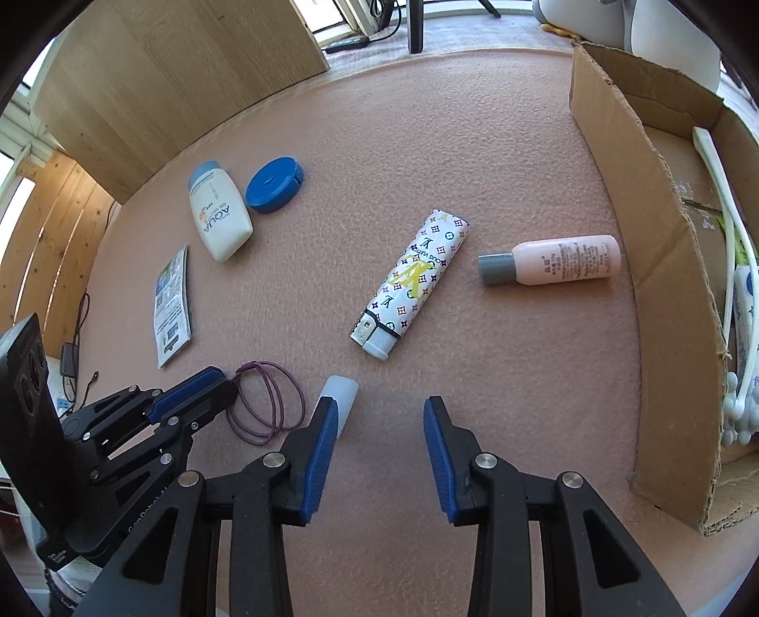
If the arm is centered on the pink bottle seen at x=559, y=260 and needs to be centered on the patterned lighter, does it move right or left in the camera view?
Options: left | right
left
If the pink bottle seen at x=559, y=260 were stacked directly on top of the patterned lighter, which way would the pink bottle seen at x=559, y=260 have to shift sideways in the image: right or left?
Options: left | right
left
